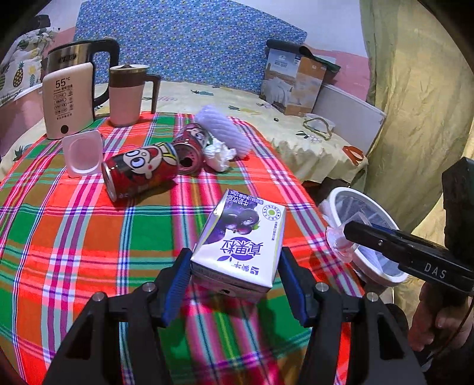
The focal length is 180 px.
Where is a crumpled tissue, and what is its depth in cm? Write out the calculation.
Location: (219, 152)
Edges: (205, 147), (229, 162)
Size in pixels = √((229 - 205)² + (162 - 147)²) = 28 px
True size ≈ 4.0 cm
Depth = focal length · true size / size in pixels = 180 · 4.0 / 28 = 25.7 cm
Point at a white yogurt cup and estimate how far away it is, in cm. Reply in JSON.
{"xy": [83, 151], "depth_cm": 17.1}
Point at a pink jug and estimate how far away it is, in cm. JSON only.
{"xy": [127, 93], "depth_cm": 26.9}
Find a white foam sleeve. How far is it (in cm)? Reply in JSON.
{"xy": [225, 133], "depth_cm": 26.5}
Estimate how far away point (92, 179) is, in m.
0.188
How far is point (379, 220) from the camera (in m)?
0.339
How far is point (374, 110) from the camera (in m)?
0.790
